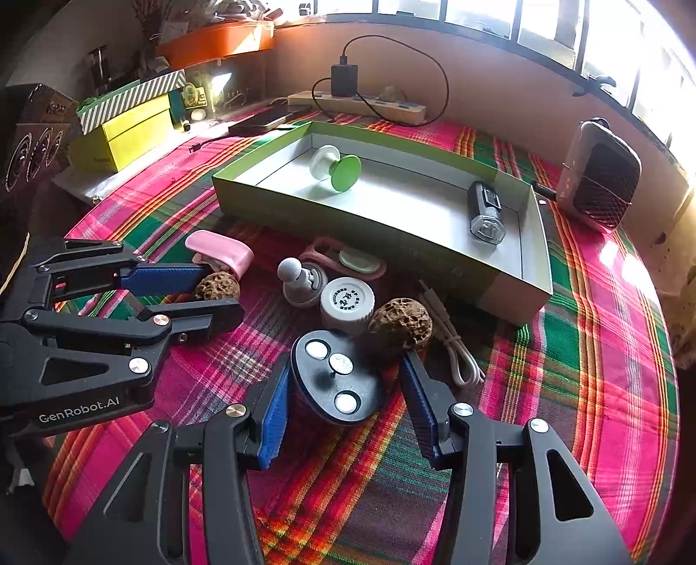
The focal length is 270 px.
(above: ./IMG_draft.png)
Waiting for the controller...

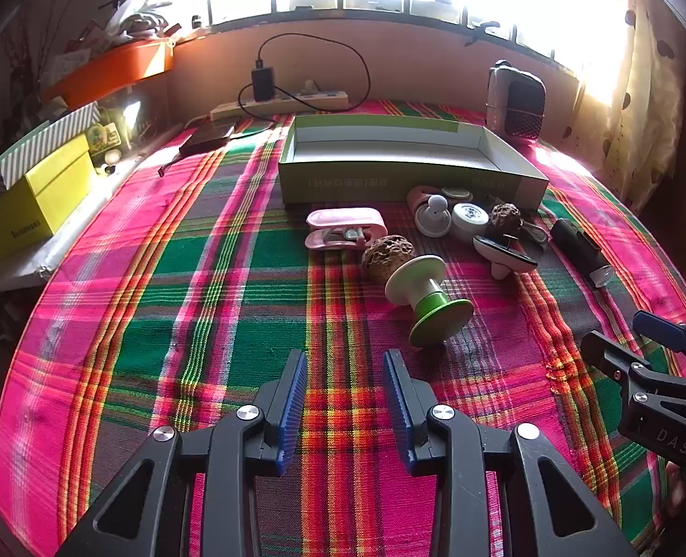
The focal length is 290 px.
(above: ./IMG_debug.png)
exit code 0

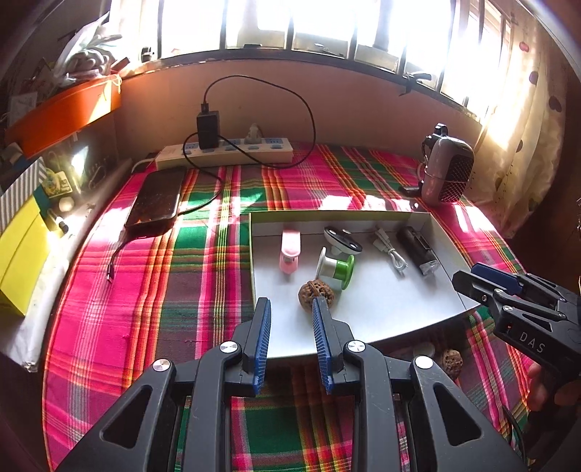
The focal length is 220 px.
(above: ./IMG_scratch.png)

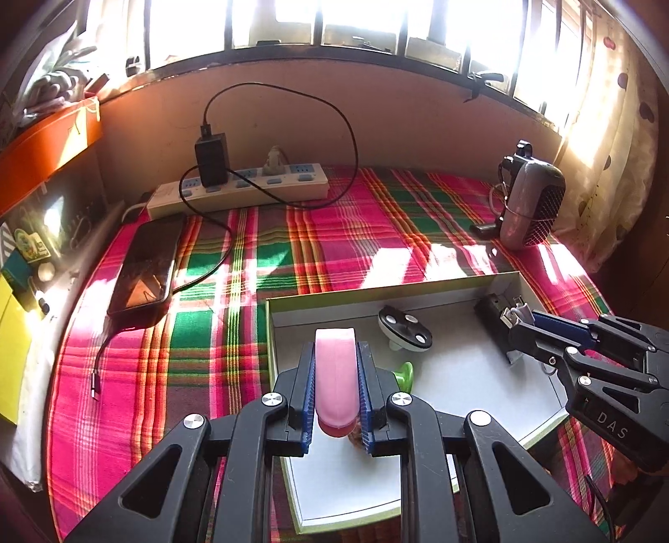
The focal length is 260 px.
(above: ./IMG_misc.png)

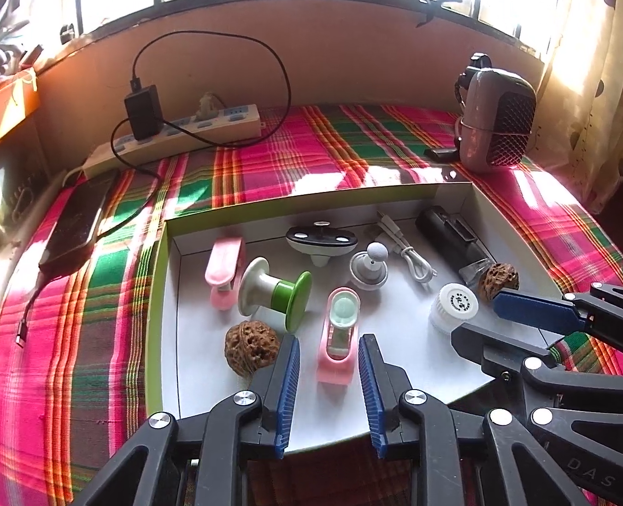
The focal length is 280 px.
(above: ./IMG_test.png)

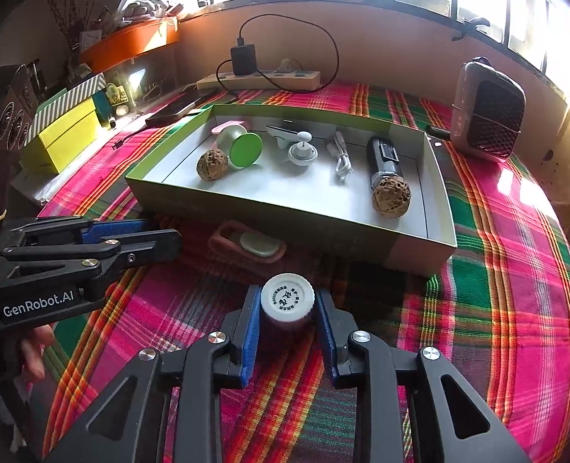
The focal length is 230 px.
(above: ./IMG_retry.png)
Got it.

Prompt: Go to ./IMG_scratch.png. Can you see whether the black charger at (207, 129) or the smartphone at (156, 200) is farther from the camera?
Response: The black charger

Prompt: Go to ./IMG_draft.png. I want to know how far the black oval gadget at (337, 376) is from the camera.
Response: About 10.7 centimeters

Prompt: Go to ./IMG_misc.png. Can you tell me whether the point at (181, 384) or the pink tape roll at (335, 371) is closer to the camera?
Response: The pink tape roll at (335, 371)

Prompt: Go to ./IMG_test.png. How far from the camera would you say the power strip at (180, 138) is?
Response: About 30.7 centimeters

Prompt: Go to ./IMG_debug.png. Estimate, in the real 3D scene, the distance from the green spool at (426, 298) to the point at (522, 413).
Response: About 7.5 centimeters

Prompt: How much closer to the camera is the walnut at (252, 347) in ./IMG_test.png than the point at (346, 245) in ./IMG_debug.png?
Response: 5.0 centimeters

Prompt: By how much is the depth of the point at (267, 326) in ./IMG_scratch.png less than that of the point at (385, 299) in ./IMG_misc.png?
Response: 9.6 centimeters

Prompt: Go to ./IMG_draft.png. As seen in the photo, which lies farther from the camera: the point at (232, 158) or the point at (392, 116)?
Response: The point at (392, 116)

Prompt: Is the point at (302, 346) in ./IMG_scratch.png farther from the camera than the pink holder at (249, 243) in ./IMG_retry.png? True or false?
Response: True

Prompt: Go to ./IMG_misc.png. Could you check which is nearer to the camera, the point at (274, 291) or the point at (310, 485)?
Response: The point at (310, 485)

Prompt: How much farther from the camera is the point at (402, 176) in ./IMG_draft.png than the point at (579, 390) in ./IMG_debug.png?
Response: 13.5 centimeters

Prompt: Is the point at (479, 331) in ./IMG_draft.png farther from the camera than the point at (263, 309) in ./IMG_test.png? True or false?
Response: False

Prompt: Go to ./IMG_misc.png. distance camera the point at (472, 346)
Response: About 19.4 centimeters

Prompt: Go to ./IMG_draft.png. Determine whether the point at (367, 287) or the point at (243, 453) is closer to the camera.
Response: The point at (243, 453)

